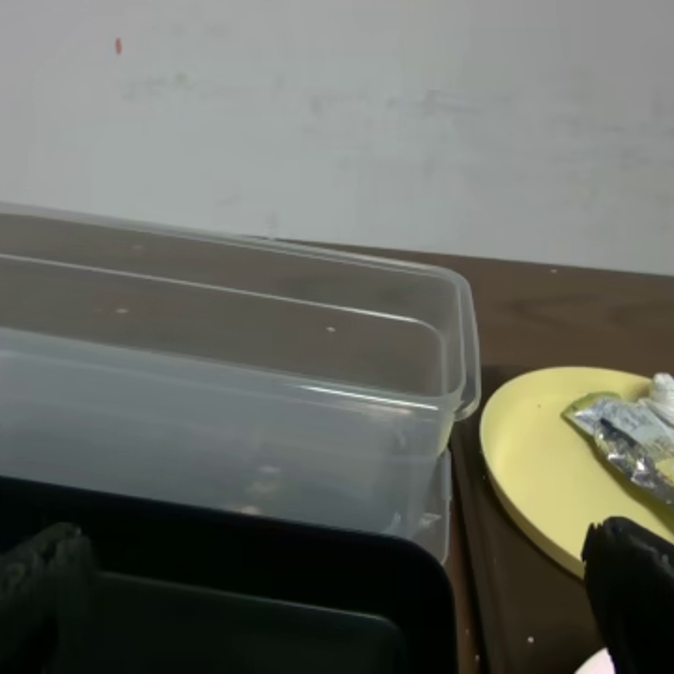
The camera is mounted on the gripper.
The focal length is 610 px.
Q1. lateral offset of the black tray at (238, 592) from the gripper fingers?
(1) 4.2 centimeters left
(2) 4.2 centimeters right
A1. (1)

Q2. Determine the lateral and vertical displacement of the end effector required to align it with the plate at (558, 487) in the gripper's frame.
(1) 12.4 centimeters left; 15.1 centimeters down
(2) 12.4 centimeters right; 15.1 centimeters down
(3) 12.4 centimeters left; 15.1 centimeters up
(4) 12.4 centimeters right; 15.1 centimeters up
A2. (2)

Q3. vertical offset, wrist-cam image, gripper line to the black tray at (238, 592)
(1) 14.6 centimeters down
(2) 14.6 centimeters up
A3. (1)

